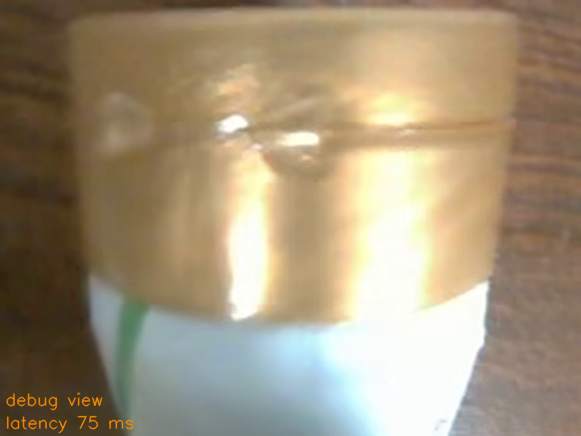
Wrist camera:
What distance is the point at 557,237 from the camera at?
5.5 inches
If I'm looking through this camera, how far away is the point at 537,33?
5.0 inches
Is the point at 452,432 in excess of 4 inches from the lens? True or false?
True
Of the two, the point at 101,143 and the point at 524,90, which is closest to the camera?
The point at 101,143
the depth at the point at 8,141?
3.5 inches
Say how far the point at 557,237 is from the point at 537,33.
1.7 inches
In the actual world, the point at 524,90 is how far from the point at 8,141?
3.9 inches
